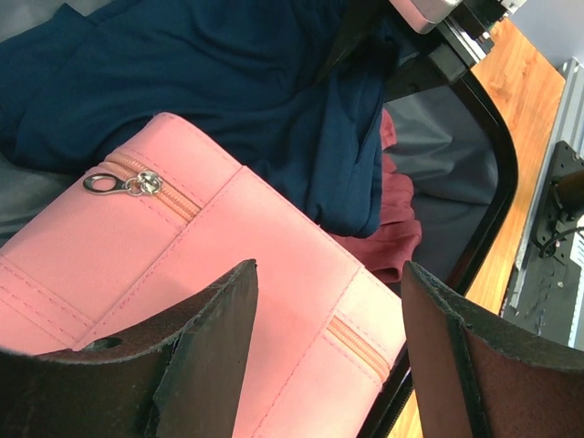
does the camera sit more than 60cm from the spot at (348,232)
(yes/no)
No.
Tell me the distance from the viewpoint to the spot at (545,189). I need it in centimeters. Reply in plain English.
53.6cm from the camera.
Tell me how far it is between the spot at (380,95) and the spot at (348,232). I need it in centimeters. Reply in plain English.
10.1cm or so.
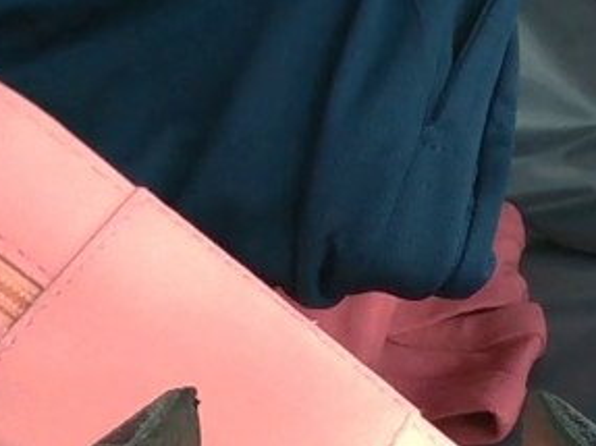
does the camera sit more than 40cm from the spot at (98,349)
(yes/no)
No.
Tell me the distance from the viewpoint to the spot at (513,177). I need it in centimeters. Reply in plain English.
41.7cm from the camera.
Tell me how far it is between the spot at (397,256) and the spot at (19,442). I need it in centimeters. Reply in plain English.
11.8cm or so.
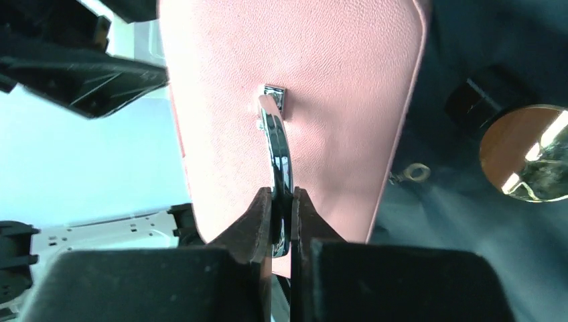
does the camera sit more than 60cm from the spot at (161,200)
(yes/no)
Yes.
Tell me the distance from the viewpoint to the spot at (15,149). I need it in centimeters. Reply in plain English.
59.5cm from the camera.
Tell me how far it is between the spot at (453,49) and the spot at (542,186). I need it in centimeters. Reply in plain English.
12.1cm or so.
